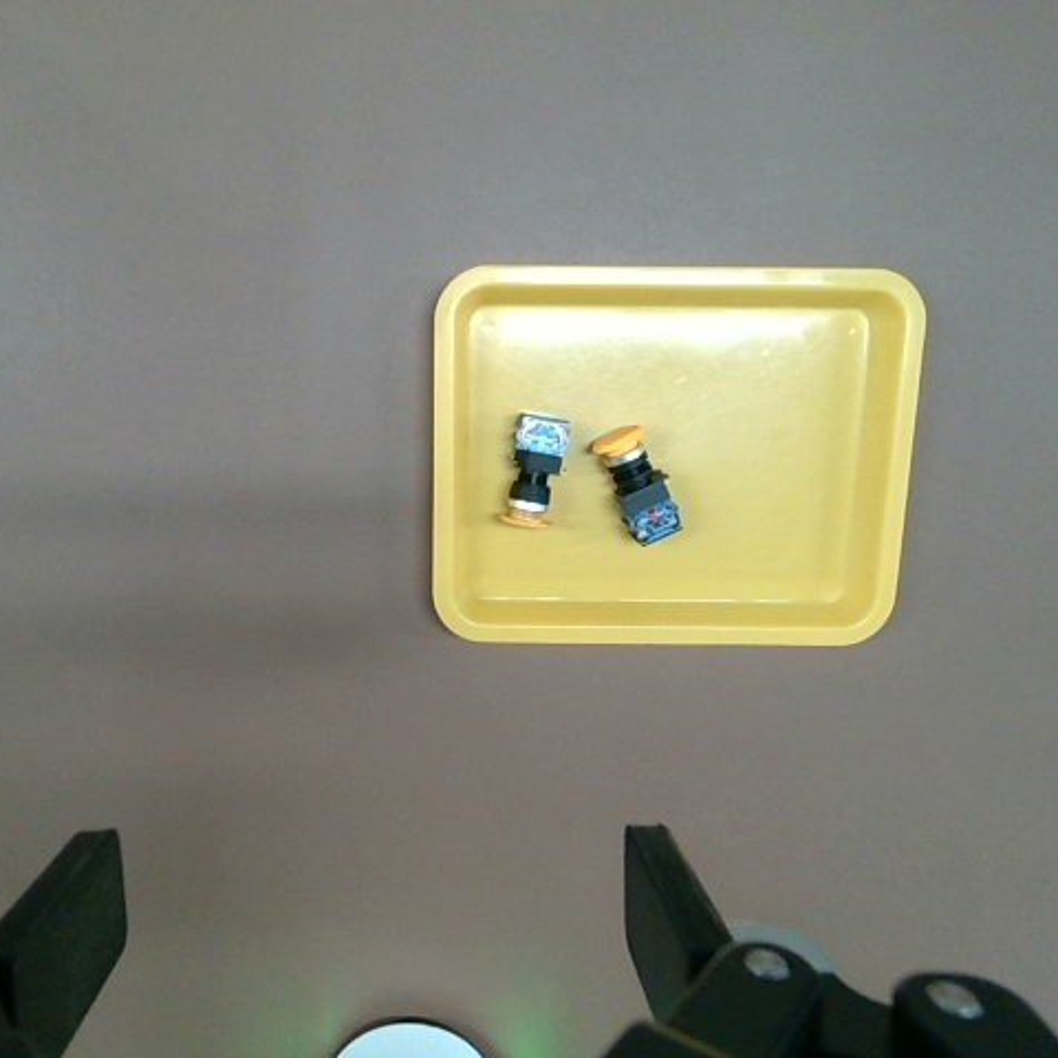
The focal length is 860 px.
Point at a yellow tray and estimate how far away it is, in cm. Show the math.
Pixel: (770, 380)
Endpoints: (435, 454), (909, 457)
Size in pixels = sqrt((909 - 435)^2 + (457 - 454)^2) = 474 px
Real size ≈ 33.5 cm
Depth = focal length * real size / size in pixels = 860 * 33.5 / 474 = 60.8 cm
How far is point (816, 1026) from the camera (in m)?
0.10
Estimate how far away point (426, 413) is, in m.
0.62
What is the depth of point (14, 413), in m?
0.63
